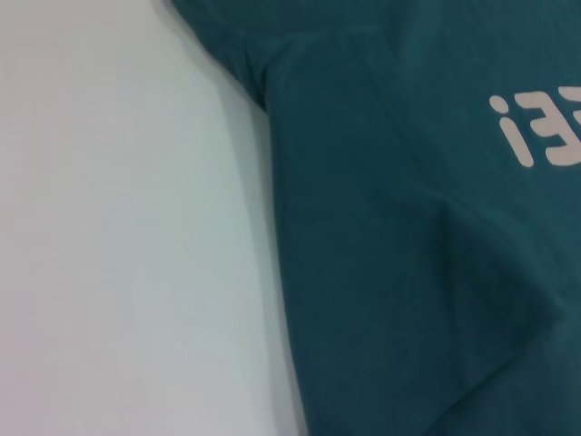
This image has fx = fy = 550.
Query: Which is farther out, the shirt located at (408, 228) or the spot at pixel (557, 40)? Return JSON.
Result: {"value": "spot at pixel (557, 40)"}
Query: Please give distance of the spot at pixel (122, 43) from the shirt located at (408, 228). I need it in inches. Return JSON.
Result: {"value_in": 6.6}
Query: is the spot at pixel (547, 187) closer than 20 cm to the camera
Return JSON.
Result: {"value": false}
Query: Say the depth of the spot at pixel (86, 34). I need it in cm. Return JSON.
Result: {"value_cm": 27.4}
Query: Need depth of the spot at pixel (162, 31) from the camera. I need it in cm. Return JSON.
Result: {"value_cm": 29.0}
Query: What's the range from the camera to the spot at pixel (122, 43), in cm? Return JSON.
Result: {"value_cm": 27.8}
